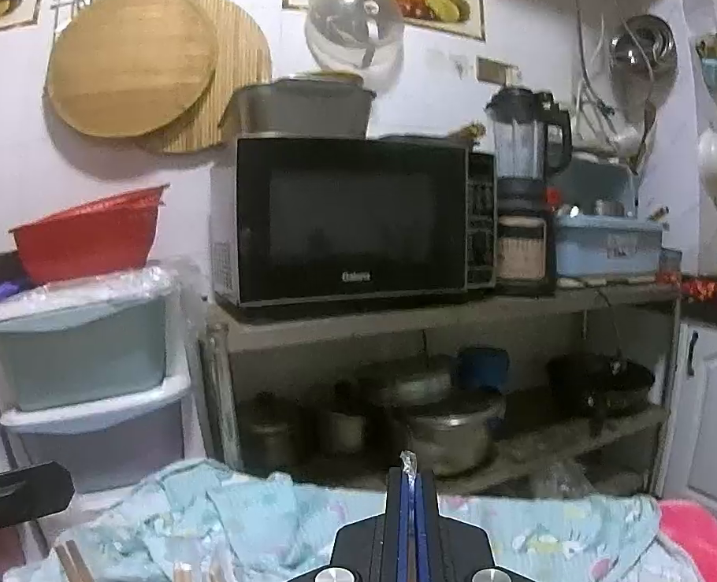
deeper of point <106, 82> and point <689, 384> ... point <689, 384>
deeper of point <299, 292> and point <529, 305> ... point <529, 305>
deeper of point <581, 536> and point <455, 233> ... point <455, 233>
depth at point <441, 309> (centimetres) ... 81.4
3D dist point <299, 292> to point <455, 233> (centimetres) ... 28.4
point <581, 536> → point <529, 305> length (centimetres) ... 51.4
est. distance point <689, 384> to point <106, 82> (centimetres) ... 164.3
